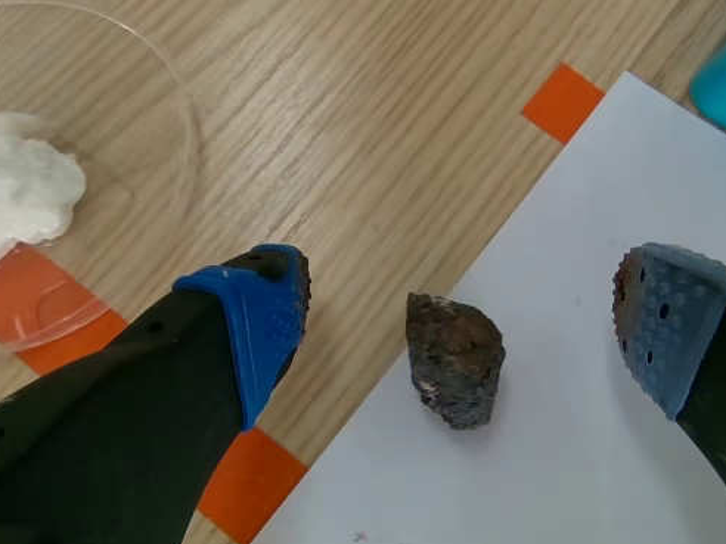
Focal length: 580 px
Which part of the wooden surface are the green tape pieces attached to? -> The tape pieces are orange rather than green, and they lie along the edge of the sheet and towards the left of the wooden surface.
Tell me which of point x=279, y=158 and the dark mineral seen at x=453, y=361 is more distant from the lens. -> point x=279, y=158
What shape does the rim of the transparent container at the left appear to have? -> The rim appears to be rounded, forming a circular curve.
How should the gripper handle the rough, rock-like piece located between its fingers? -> It should close slowly and grip the piece gently but firmly, as the uneven surface may slip or crumble.
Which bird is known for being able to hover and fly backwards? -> The hummingbird.
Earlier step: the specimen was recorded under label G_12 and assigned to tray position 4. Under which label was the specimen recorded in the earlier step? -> Label G_12.
How far from the camera would you say the white paper seen at x=598, y=527 is? -> 11.6 centimetres
does the dish seen at x=188, y=127 exceed 7 centimetres in distance from the camera
(Y/N) -> Y
